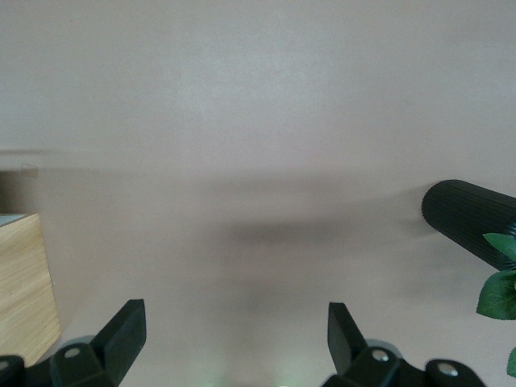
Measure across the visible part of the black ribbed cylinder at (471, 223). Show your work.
Real size ≈ 9.4 cm
Edge pixels: (464, 247), (484, 188)
Size in the image = √((484 - 464)² + (247 - 188)²) = 62 px
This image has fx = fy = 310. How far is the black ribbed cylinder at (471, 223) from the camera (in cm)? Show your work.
Distance from the camera = focal length × real size / size in the image = 310 × 9.4 / 62 = 47.0 cm
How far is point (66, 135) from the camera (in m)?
0.528
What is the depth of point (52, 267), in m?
0.585
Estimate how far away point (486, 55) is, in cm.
48.8
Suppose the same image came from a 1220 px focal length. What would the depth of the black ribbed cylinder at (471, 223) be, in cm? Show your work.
Distance from the camera = focal length × real size / size in the image = 1220 × 9.4 / 62 = 185.0 cm
